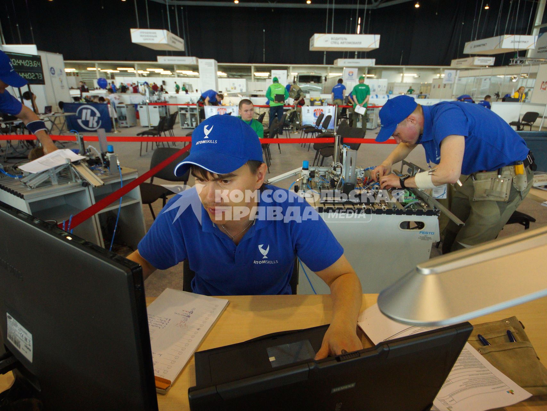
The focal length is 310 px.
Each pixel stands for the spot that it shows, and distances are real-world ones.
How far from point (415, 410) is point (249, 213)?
2.23ft

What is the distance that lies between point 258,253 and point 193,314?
29 cm

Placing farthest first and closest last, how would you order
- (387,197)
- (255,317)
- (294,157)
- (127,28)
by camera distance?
(127,28) > (294,157) > (387,197) > (255,317)

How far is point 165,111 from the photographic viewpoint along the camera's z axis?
32.9ft

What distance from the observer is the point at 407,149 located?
7.01 ft

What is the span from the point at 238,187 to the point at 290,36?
16.3 meters

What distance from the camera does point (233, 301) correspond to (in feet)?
3.46

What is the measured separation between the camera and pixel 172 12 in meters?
14.8

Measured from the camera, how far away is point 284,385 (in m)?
0.40

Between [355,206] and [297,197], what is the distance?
0.79m

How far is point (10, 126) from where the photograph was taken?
627 cm

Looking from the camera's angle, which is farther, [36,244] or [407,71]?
[407,71]

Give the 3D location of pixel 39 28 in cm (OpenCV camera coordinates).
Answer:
(-979, -739, 1342)

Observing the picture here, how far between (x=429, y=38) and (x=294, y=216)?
17331 mm

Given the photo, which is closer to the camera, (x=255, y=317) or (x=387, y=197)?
(x=255, y=317)

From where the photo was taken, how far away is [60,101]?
840cm

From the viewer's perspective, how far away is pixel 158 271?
2526 mm

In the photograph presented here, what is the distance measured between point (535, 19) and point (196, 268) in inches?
657

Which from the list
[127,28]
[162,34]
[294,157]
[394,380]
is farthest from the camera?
[127,28]

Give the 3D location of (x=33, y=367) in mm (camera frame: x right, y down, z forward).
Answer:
(-357, 242, 478)

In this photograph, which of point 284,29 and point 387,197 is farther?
point 284,29

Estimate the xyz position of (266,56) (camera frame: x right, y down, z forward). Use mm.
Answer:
(-315, -7249, 15343)

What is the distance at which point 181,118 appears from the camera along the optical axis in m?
9.69
